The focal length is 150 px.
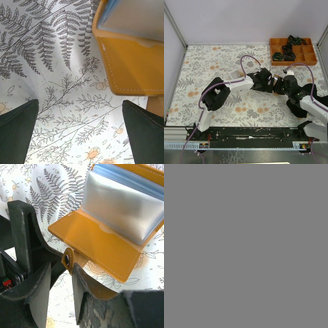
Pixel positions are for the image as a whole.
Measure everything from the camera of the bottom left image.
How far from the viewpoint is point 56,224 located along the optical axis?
0.177m

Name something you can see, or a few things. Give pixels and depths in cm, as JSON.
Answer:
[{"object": "orange-tan card holder", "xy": [102, 240], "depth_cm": 17.7}]

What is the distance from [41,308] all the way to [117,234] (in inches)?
5.31

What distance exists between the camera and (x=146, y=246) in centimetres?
20.2

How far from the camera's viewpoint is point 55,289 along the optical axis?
0.237 metres

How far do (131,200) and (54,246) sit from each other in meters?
0.134

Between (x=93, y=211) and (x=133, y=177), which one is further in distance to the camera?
(x=93, y=211)

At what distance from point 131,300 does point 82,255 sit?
0.431ft

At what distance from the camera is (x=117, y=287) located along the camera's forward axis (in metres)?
0.212

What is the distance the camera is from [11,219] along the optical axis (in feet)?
0.341

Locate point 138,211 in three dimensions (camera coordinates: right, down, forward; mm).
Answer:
(55, -34, 155)

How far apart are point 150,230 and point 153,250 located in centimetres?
4.7

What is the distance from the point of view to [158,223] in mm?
153

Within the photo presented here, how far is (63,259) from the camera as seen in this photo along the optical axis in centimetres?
16.7

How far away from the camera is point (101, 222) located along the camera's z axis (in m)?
0.196

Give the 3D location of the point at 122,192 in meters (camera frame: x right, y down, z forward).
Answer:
(0.039, -0.052, 0.151)

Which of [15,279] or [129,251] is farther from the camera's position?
[129,251]

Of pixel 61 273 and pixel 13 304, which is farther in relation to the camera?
pixel 61 273
